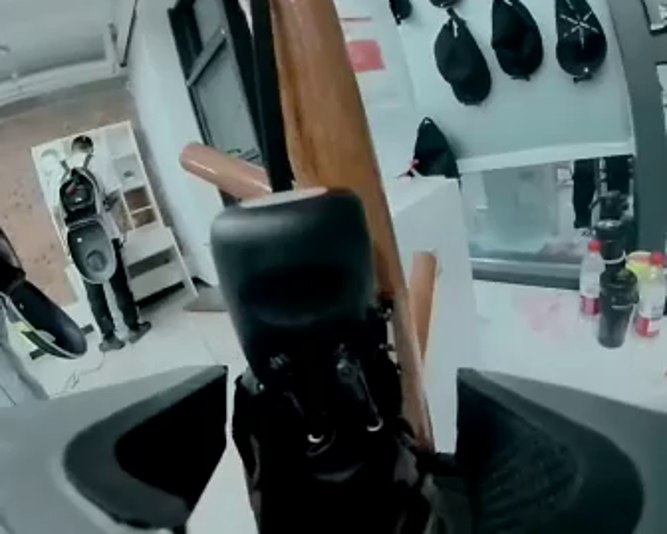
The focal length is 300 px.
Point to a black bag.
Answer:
(330, 493)

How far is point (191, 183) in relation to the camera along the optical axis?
7.205 ft

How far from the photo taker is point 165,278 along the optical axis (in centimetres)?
286.5

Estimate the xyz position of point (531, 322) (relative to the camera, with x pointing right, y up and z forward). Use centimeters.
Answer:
(54.3, -16.6, 74.7)

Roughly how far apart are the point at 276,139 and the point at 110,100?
361.6 centimetres

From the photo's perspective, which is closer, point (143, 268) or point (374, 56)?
point (374, 56)

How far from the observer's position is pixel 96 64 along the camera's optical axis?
1999mm

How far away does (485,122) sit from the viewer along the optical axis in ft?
2.605

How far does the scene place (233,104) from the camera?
5.558 feet

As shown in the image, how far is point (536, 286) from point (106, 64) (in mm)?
3648

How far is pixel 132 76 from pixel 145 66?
0.654 meters

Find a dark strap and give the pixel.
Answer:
[259, 54]

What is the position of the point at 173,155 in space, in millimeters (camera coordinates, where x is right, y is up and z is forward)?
(-1303, 872, 2147)

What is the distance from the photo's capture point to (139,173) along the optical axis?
2583mm

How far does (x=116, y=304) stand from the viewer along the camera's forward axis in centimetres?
228.9

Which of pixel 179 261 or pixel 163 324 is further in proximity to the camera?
pixel 179 261

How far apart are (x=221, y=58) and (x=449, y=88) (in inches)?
60.39

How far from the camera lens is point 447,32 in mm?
701

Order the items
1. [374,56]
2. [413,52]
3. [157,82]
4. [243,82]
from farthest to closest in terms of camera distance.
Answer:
[157,82] → [243,82] → [413,52] → [374,56]
